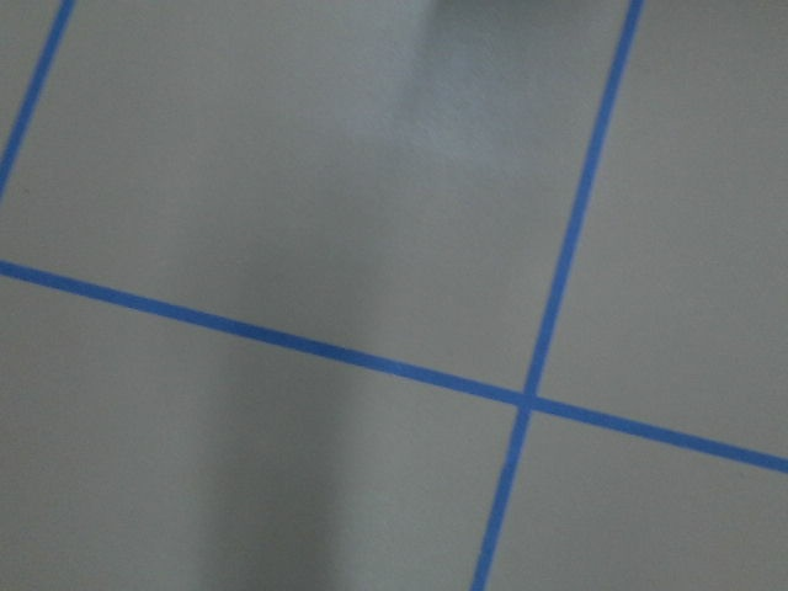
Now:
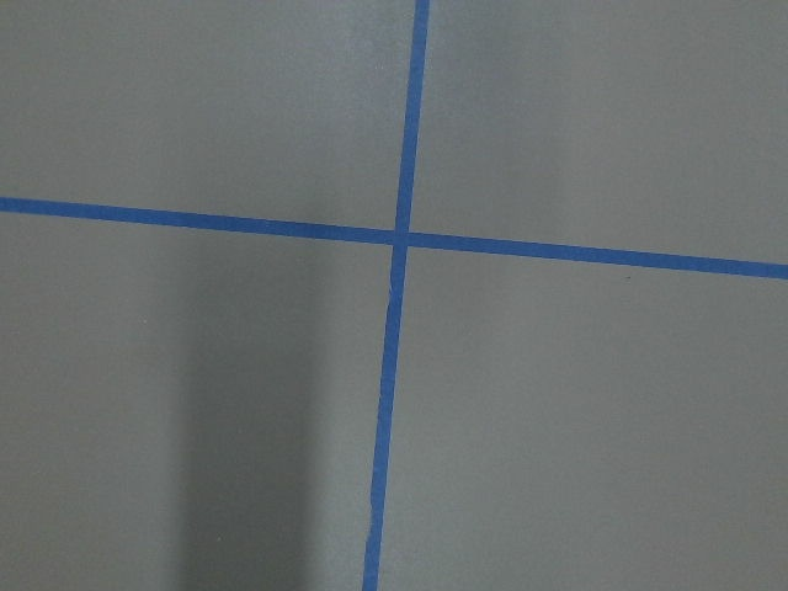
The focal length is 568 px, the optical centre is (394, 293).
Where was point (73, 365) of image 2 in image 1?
[130, 418]
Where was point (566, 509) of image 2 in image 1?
out of view
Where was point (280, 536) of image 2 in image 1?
out of view
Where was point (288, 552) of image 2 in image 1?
out of view
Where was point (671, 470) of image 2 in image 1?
out of view
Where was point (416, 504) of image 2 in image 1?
out of view
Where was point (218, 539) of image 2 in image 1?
out of view
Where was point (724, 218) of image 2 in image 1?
out of view
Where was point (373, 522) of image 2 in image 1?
out of view
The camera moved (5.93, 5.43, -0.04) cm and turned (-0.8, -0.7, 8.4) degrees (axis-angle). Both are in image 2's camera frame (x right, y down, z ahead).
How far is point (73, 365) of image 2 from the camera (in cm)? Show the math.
Match in image 1: (130, 418)
Lens distortion: small
With the camera's turn undone = (130, 418) rotated by (0.8, 0.7, -8.4) degrees = (160, 445)
Parallax in x = 160 - 73 = 87 px
Pixels from centre = 160 - 394 = -234 px
Depth = (focal length * move right - pixels from centre * move ahead) / parallax = (568 * 5.93 - (-234) * (-0.04)) / 87 = (3368.24 - 9.36) / 87 = 3358.88 / 87 = 38.6 cm
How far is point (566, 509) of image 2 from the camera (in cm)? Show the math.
Match in image 1: out of view, so can't triangulate
Depth ~ 38.7 cm
